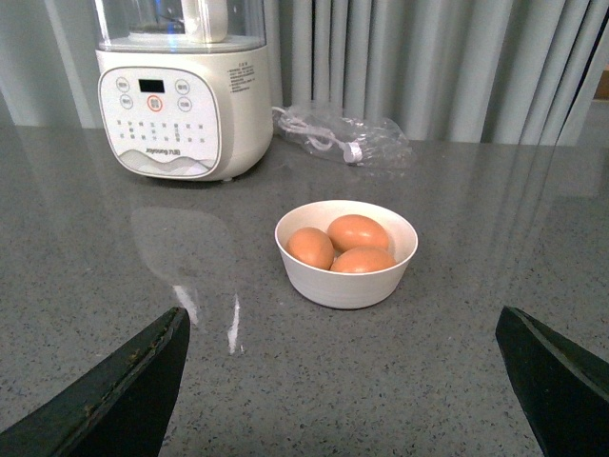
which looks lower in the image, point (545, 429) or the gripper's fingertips Point (545, 429) is lower in the image.
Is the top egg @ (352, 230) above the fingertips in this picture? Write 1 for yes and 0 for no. 1.
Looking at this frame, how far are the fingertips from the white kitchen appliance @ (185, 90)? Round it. Looks like 40 cm.
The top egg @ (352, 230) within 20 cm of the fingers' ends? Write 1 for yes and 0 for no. 0
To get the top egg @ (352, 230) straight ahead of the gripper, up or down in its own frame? In the end effector's frame, pointing straight at the top egg @ (352, 230) requires the gripper to move down.
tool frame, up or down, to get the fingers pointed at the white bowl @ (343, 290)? For pointing at the white bowl @ (343, 290), the required vertical shift in the gripper's own frame is down.
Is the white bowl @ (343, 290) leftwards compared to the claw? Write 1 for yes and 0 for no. 0
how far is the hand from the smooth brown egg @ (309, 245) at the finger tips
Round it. About 21 cm from the smooth brown egg @ (309, 245).
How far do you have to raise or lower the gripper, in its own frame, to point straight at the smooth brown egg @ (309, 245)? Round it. For the arm to point straight at the smooth brown egg @ (309, 245), its up/down shift in the gripper frame is 10 cm down.
